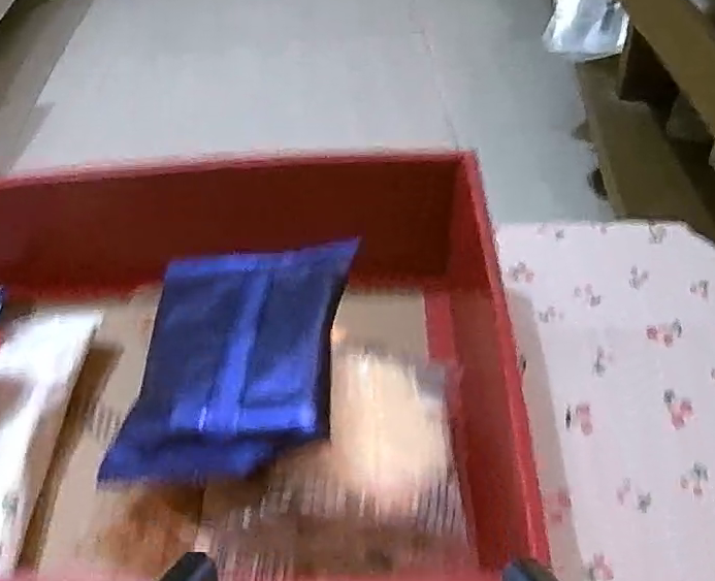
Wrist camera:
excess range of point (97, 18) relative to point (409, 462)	1.065 m
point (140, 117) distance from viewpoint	1.032 m
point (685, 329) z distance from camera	0.340 m
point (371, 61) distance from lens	1.124 m
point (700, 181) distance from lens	0.688 m
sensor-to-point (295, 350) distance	0.245 m
